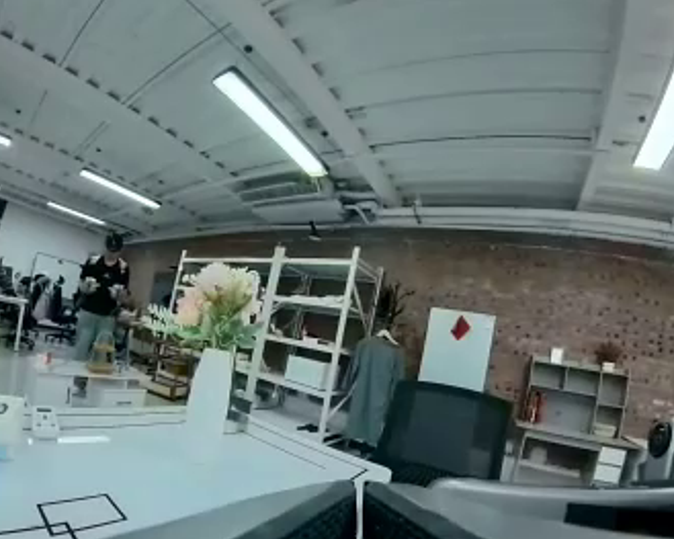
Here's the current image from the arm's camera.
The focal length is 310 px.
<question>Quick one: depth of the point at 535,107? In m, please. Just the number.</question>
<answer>1.8</answer>
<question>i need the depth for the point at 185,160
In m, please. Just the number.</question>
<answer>3.5</answer>
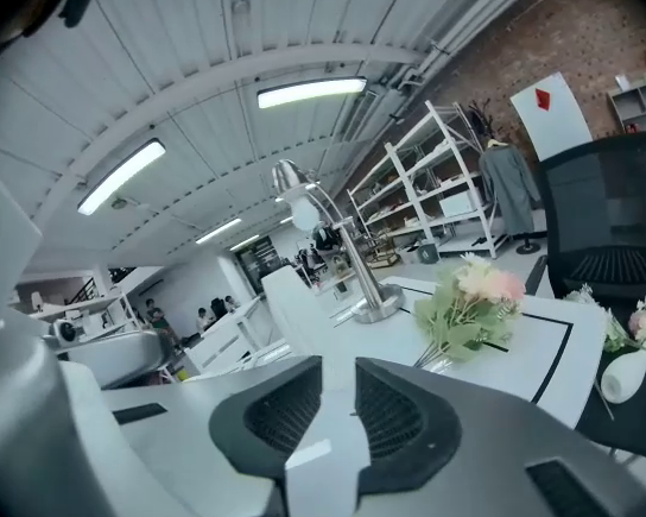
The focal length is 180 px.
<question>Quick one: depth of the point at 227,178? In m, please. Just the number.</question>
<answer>2.9</answer>
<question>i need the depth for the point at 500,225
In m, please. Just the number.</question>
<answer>1.6</answer>
